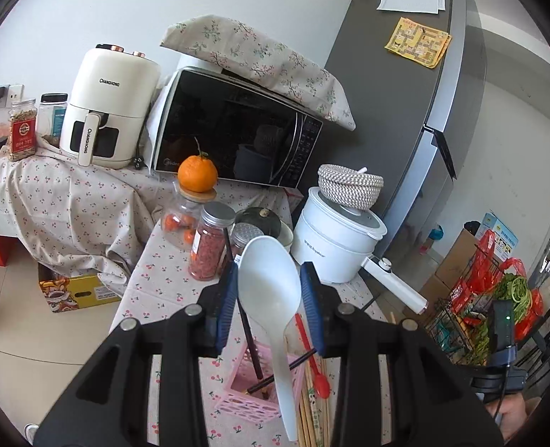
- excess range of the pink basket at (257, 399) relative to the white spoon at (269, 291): 2.8 centimeters
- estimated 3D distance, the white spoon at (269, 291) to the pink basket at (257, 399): 13.0 centimeters
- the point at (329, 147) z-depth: 82.4 centimeters
